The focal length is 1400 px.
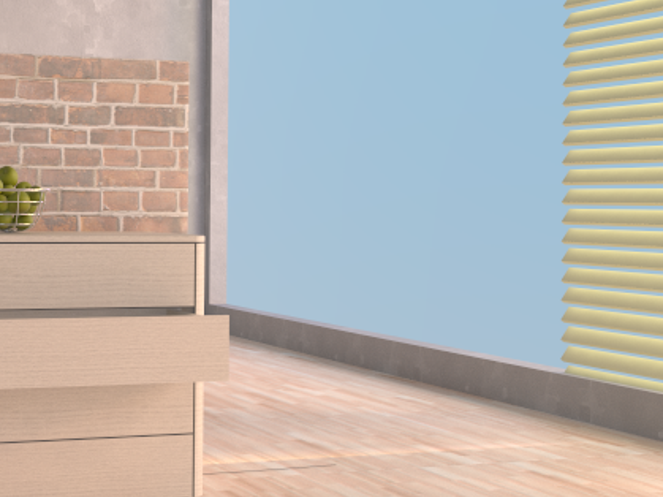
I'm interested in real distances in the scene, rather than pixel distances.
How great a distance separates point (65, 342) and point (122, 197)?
804 mm

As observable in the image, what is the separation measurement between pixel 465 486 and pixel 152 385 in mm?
862

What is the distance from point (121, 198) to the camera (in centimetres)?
357

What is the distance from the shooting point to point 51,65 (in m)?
3.47

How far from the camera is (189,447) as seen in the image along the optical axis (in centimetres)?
319

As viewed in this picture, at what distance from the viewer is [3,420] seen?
2.99 meters

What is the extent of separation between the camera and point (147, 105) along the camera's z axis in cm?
359

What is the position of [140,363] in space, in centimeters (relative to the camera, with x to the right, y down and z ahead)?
(-40, 24, 291)

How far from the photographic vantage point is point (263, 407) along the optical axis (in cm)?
475

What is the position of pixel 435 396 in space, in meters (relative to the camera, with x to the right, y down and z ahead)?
(0.37, 0.53, 5.14)

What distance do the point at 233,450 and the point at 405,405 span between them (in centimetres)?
109

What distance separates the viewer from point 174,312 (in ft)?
10.7

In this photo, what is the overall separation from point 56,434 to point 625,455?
5.68 ft

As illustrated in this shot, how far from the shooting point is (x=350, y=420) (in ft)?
14.8

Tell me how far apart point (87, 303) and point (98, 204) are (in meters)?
0.53

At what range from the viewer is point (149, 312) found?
3281mm

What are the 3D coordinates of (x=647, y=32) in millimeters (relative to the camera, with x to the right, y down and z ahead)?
(943, -653, 4364)
